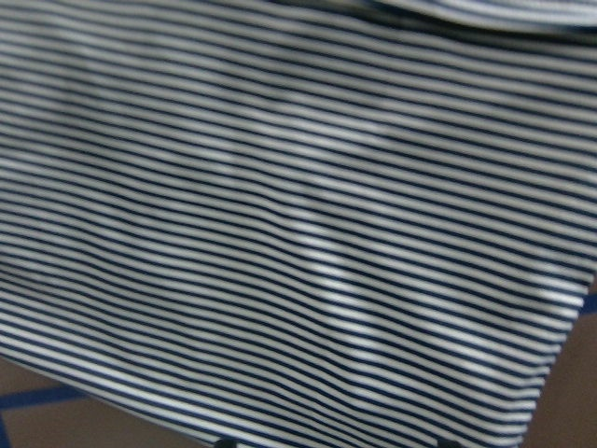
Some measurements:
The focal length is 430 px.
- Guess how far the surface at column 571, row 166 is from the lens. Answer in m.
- ~0.224 m
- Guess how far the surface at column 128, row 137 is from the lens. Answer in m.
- ~0.266 m
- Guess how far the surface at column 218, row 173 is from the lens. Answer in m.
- ~0.257 m
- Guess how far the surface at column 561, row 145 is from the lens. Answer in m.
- ~0.224 m
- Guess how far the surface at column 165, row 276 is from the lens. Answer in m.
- ~0.272 m
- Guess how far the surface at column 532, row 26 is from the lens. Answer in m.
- ~0.217 m
